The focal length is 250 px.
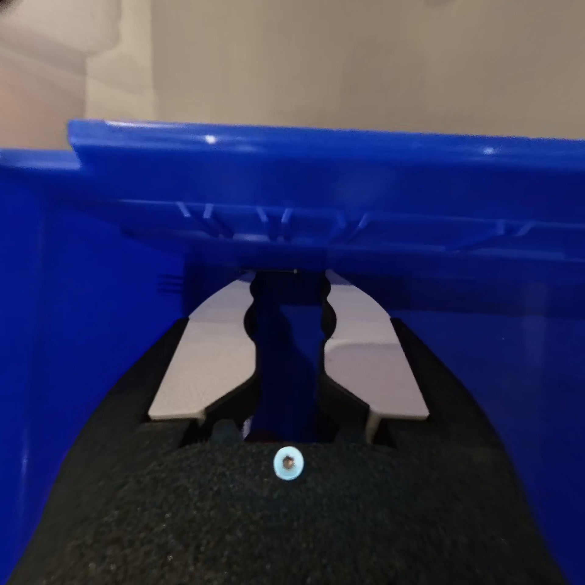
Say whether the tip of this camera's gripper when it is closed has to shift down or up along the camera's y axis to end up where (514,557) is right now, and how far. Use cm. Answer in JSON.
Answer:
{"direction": "down", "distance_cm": 5.1}

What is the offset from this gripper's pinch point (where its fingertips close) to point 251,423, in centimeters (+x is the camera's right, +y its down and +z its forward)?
(-2.3, 8.8, 0.4)

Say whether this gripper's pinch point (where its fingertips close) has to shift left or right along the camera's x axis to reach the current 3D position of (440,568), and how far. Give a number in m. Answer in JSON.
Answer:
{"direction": "right", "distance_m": 0.024}

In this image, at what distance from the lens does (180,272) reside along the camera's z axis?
133mm

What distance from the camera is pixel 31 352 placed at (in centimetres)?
6.9

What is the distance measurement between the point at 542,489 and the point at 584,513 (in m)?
0.028

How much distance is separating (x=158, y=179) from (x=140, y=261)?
0.060 metres

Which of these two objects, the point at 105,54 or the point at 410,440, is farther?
the point at 105,54

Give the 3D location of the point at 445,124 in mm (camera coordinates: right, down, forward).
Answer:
(93, -101, 148)

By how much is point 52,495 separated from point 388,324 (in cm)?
9.6

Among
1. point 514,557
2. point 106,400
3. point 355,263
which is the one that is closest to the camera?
point 514,557

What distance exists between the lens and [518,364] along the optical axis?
0.146 meters

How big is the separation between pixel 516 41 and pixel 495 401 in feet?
0.709

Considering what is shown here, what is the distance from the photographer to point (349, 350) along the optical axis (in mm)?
79

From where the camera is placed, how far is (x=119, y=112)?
0.151 metres

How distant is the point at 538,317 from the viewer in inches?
5.73

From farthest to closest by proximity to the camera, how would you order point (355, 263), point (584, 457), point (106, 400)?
point (584, 457) > point (355, 263) > point (106, 400)

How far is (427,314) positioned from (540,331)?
6.7 centimetres

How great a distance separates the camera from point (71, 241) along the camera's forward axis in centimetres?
7.9

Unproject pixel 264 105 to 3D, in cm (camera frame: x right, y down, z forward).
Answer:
(-1.7, -11.4, 15.0)

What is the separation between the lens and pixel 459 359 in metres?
0.146

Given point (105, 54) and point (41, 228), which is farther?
point (105, 54)

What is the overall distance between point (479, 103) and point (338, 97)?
0.279ft

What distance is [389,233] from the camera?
0.267 feet

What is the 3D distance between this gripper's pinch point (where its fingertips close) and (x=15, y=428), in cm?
11.6

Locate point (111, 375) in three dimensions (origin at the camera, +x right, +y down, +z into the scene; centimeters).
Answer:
(-7.0, 3.2, 9.5)

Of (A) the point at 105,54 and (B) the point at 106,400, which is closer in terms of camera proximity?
(B) the point at 106,400
